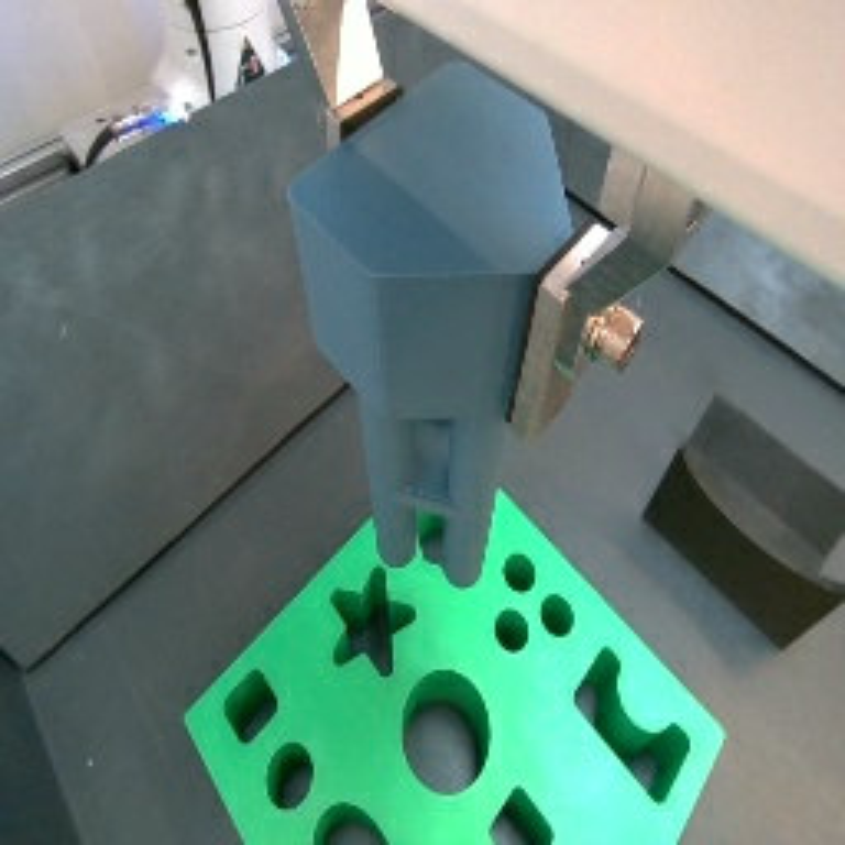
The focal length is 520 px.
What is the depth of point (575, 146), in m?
0.669
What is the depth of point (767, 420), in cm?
48.0
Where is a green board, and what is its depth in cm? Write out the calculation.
Position in the image: (579, 734)
Edges: (229, 670), (665, 670)
Size in the image = 665 - 229 = 436 px
Physical size ~ 27.1 cm
Depth = focal length * physical size / size in the image = 520 * 27.1 / 436 = 32.3 cm
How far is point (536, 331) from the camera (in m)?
0.122
